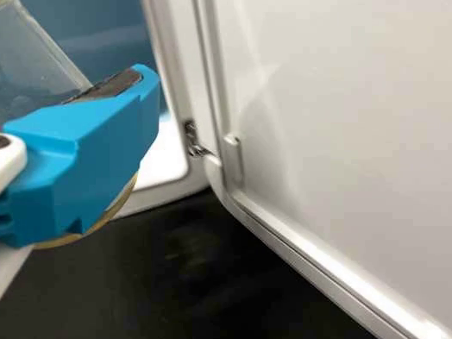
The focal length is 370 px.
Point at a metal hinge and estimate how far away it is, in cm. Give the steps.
Location: (196, 149)
Endpoints: (184, 124), (201, 156)
Size in pixels = √((201 - 184)² + (156 - 124)²) = 36 px
Real size ≈ 2.7 cm
Distance from the camera = focal length × real size / size in pixels = 370 × 2.7 / 36 = 27.8 cm
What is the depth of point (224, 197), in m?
0.275
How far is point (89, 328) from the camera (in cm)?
26.0
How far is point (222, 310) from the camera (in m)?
0.255
